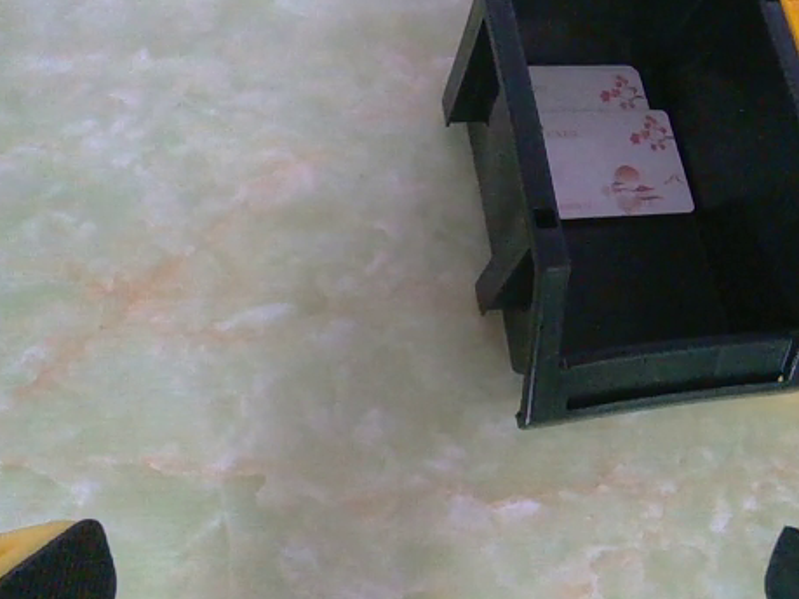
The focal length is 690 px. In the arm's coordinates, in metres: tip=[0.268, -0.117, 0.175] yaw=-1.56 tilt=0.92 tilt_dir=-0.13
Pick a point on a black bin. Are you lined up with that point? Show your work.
Black bin: at (669, 364)
Spot straight below the gripper: (360, 557)
Gap right in the picture: about 0.103 m
Gap up in the picture: about 0.065 m
Picture right, in the arm's axes = (cos(yaw), sin(yaw)) = (cos(-1.56), sin(-1.56)) = (0.011, -1.000)
Picture up, in the arm's axes = (-sin(yaw), cos(yaw)) = (1.000, 0.011)
Move = gap right * picture right + gap up * picture up = 0.103 * (0.011, -1.000) + 0.065 * (1.000, 0.011) = (0.066, -0.102) m
Target = tip + move = (0.268, -0.117) + (0.066, -0.102) = (0.334, -0.219) m
Length of the move = sqrt(0.066^2 + (-0.102)^2) = 0.121 m
Lined up (within 0.02 m)? 0.121 >= 0.02, so no
